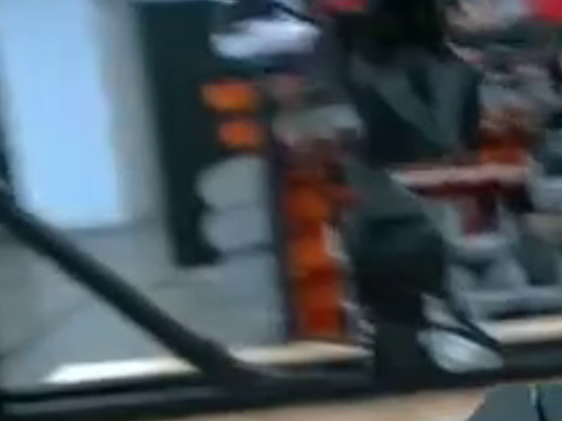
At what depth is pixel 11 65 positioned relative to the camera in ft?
15.885

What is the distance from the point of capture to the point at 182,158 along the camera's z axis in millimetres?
3847

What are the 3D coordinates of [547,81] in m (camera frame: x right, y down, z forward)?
(0.170, -0.082, 0.532)

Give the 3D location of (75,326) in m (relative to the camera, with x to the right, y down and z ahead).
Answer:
(-0.787, 0.467, 3.587)

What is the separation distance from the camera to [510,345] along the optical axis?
755 mm

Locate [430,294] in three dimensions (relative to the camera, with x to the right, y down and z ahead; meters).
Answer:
(0.129, 0.072, 0.725)

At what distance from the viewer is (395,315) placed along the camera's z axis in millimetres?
727

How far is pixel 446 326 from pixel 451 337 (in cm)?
1.7

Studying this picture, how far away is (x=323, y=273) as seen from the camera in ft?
8.657

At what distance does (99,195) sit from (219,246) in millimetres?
2145

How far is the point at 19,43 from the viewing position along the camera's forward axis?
481.5 centimetres

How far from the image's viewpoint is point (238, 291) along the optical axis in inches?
115.71

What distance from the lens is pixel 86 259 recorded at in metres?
0.767

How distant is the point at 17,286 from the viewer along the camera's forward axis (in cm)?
395.2
